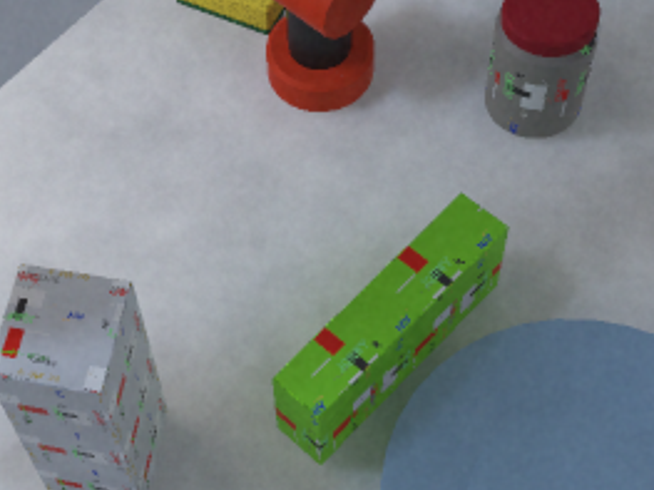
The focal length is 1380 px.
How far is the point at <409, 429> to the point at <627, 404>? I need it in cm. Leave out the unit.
14.6
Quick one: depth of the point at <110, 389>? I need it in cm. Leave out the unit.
77.4
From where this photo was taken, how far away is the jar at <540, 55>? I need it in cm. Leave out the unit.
97.3
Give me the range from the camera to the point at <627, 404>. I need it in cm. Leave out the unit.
95.5
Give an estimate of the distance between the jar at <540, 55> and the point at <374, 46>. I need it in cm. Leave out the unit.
14.7
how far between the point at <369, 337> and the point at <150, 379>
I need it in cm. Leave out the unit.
14.2
